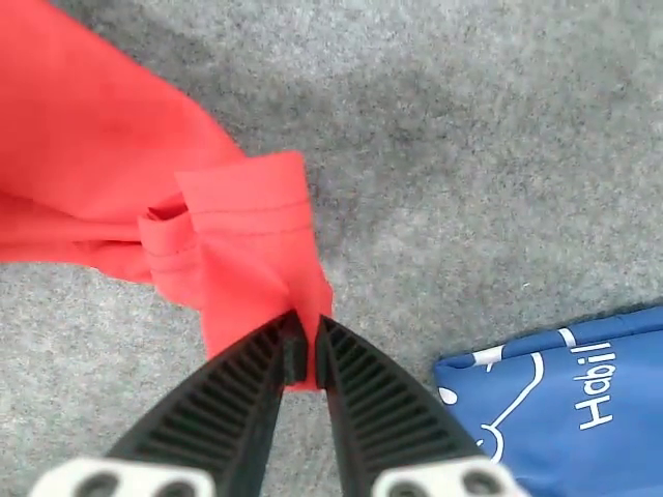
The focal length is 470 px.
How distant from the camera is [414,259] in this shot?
24.3cm

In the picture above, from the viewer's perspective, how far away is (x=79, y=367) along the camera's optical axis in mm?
246

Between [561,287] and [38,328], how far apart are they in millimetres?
275

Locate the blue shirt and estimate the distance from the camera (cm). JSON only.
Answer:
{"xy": [558, 413], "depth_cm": 25.7}

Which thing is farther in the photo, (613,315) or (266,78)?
(613,315)

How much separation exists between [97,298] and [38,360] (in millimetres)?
48

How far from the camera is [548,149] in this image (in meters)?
0.23

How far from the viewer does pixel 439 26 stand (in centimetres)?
21.4

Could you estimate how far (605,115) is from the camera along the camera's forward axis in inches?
9.07

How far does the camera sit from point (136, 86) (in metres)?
0.18

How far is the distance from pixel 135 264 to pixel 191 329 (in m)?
0.05

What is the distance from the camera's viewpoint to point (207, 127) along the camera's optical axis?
0.617 feet

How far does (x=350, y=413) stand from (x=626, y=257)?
0.721 feet

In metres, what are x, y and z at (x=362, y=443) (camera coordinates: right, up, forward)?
(0.004, -0.036, 0.087)

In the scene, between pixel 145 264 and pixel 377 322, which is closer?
pixel 145 264

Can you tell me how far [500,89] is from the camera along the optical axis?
0.22 metres

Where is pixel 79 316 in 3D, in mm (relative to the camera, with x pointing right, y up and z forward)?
(-133, -34, 239)

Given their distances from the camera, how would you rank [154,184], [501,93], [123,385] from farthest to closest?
[123,385]
[501,93]
[154,184]
